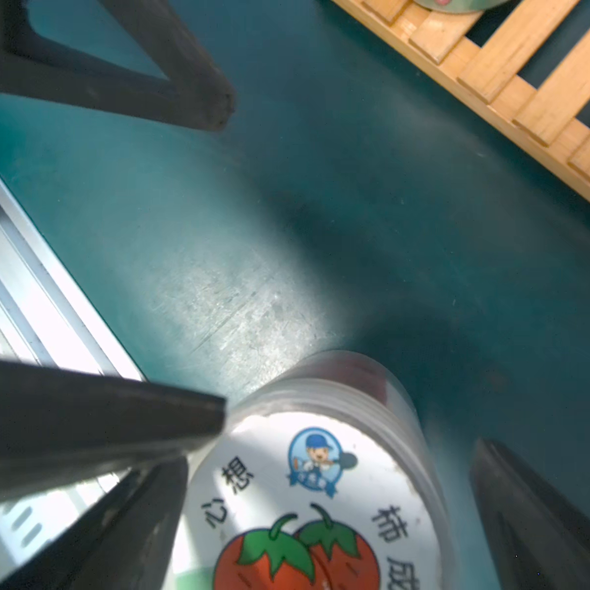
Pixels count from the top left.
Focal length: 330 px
Expressed in the hand's own frame, the displacement to the jar at x=313, y=510 is 0.4 cm left, 0.0 cm down and 1.1 cm back.
